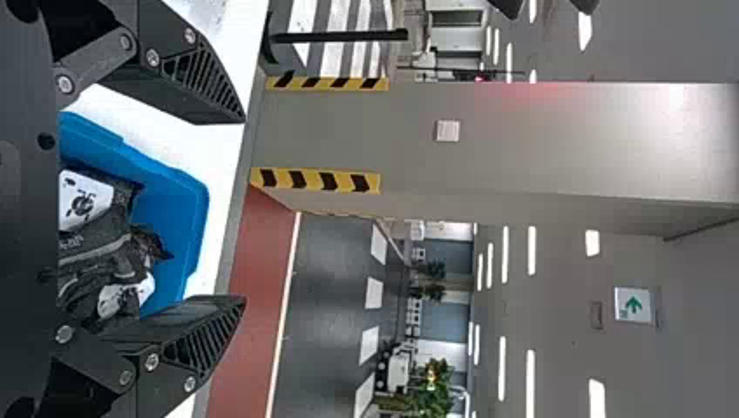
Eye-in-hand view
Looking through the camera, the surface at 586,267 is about three hundred ninety-one centimetres away.
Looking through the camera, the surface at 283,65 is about two hundred seventy-one centimetres away.
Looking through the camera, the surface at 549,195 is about one hundred ninety-nine centimetres away.
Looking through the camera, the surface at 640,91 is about two hundred four centimetres away.
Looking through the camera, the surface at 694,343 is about two hundred twenty-three centimetres away.
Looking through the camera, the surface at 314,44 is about three hundred thirty-one centimetres away.
